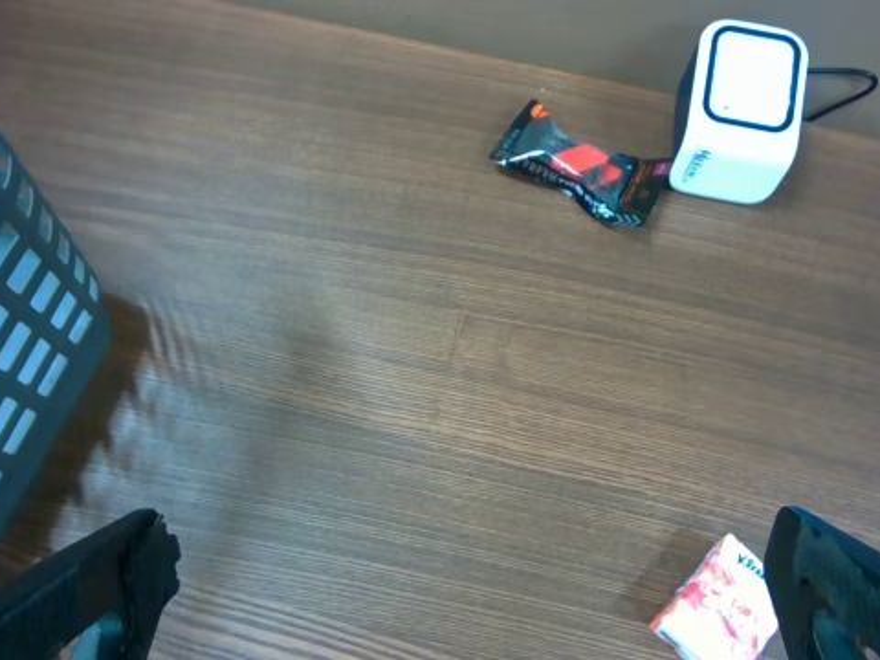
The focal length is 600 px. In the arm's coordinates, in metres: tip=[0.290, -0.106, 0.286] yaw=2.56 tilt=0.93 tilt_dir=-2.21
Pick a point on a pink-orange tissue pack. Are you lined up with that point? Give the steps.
Pink-orange tissue pack: pixel (715, 622)
Going straight down, the gripper lands at: (430, 609)
Error right in the image ≈ 0.162 m
Error up in the image ≈ -0.007 m
Image right, in the arm's axes = (cos(yaw), sin(yaw)) = (cos(2.56), sin(2.56)) = (-0.836, 0.549)
Image up, in the arm's axes = (-sin(yaw), cos(yaw)) = (-0.549, -0.836)
Move = error right × image right + error up × image up = 0.162 × (-0.836, 0.549) + (-0.007) × (-0.549, -0.836) = (-0.132, 0.095) m
Target = tip + move = (0.290, -0.106) + (-0.132, 0.095) = (0.158, -0.011) m
Length of the move = √((-0.132)² + 0.095²) = 0.163 m
Lined up (within 0.02 m)? 0.163 ≥ 0.02, so no
